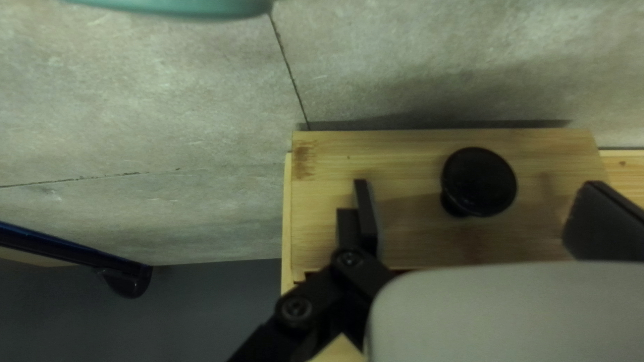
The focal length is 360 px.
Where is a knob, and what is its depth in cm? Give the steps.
Position in the image: (479, 177)
Endpoints: (440, 182), (517, 182)
Span in the image = 517 - 440 = 77 px
Physical span ≈ 3.4 cm
Depth = focal length · physical span / span in the image = 360 · 3.4 / 77 = 15.9 cm
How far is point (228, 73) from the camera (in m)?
0.153
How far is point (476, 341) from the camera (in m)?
0.065
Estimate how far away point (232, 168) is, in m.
0.237
